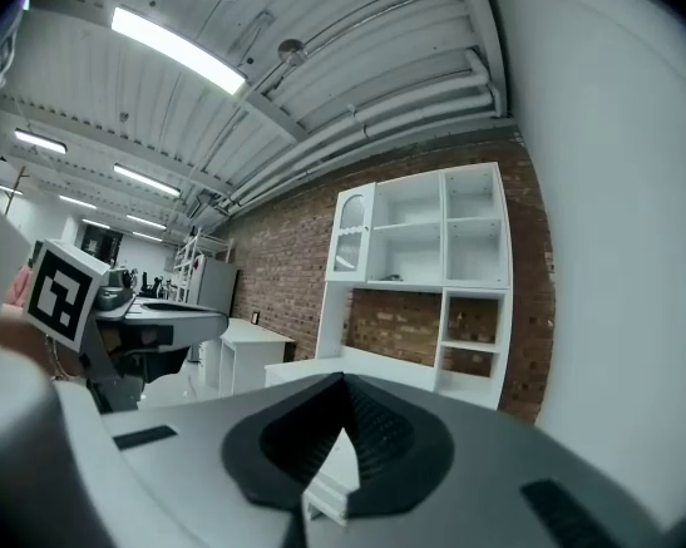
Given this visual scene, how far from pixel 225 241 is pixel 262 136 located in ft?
6.946

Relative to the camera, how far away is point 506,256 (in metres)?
0.667

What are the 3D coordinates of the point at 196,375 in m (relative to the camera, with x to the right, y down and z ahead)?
(-1.758, 1.179, 1.762)

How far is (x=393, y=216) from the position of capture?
4.270 ft

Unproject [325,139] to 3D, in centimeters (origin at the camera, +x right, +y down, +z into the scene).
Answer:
(-17.7, -129.1, 162.1)

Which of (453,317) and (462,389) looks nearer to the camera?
(462,389)

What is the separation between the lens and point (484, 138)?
107.2cm

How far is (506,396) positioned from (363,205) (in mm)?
1422

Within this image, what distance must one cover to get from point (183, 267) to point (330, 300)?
10.870 feet

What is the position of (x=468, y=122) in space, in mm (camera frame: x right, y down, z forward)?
(996, -1250, 1131)

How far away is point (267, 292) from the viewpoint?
2.114 meters

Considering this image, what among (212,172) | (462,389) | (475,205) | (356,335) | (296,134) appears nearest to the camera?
(462,389)

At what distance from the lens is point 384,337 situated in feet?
3.998

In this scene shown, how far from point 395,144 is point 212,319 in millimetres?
1927

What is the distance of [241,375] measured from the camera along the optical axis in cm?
125.0

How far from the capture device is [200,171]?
2398 mm

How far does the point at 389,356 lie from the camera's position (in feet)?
3.823

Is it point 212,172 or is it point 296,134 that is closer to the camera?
point 296,134

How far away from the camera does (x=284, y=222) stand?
2.241 meters

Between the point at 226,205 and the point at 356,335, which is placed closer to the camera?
the point at 356,335

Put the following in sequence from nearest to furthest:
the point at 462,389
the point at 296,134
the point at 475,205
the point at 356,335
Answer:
1. the point at 462,389
2. the point at 475,205
3. the point at 356,335
4. the point at 296,134

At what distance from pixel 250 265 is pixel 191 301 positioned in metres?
0.999

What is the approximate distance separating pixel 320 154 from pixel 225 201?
199.8 centimetres
